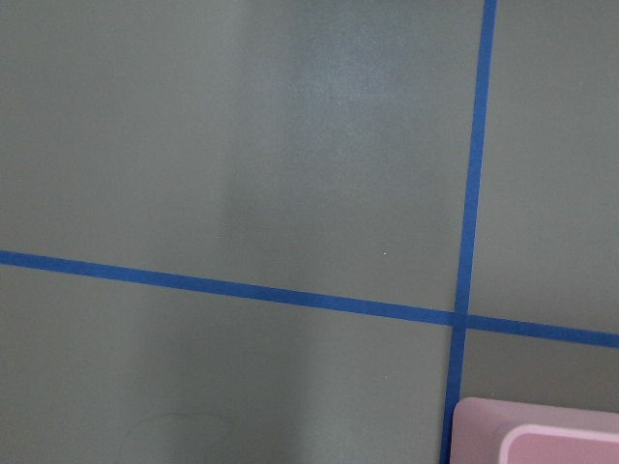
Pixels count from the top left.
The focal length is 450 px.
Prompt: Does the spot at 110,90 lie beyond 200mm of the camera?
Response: Yes.

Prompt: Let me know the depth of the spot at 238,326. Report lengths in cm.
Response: About 32.5cm.

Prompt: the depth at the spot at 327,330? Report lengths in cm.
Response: About 32.4cm.

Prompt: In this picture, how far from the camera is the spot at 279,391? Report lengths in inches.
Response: About 12.6in.

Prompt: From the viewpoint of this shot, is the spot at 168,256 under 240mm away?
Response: No.

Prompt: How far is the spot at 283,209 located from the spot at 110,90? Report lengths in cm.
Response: About 16.6cm.

